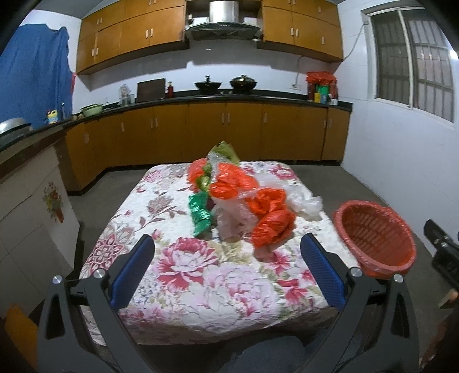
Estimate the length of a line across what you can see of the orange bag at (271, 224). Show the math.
Real size ≈ 5.9 cm
Edges: (268, 212), (277, 242)
Apparent size = √((277 − 268)² + (242 − 212)²) = 31 px
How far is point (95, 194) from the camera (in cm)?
142.5
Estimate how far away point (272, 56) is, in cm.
182.5
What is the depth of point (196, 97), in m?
1.605
